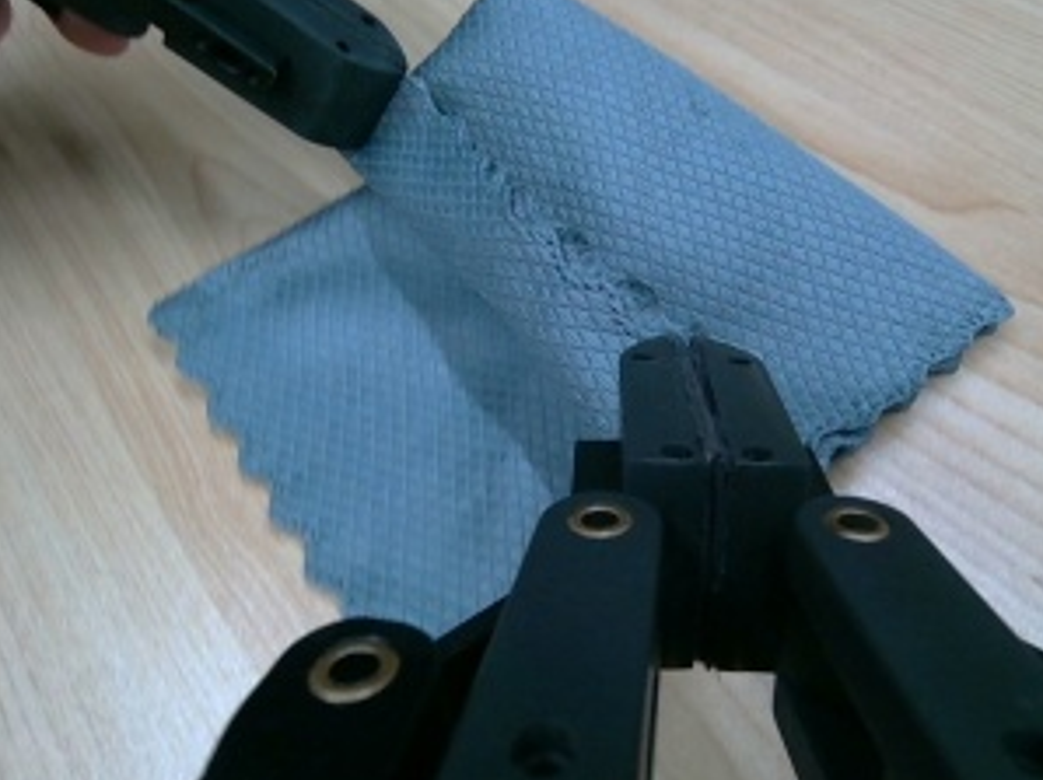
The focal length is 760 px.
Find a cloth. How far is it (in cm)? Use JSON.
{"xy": [582, 215], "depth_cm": 13.9}
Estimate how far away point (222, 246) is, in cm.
17.9
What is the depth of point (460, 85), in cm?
16.1
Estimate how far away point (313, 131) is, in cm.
15.2
